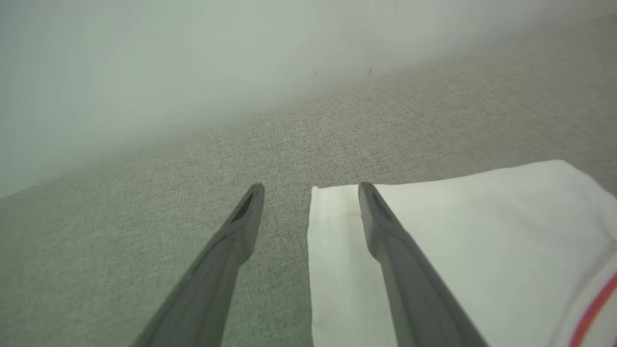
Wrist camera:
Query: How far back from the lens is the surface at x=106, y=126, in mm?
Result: 304 mm or so.
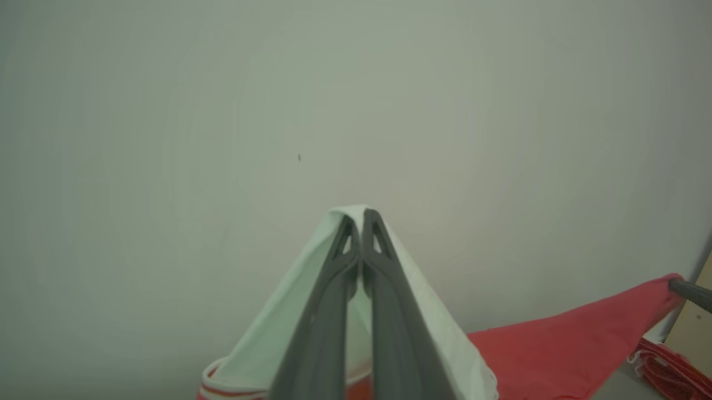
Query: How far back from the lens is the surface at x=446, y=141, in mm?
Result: 434 mm or so.
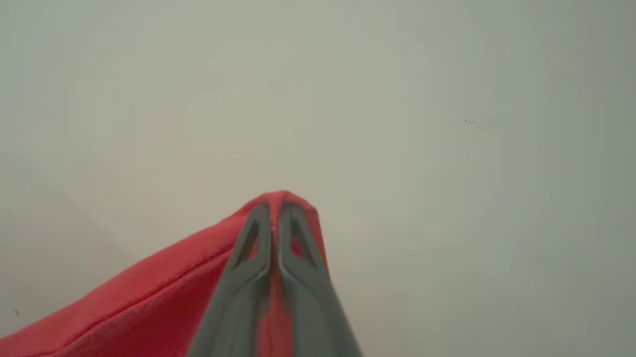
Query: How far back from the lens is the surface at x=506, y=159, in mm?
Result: 293 mm or so.
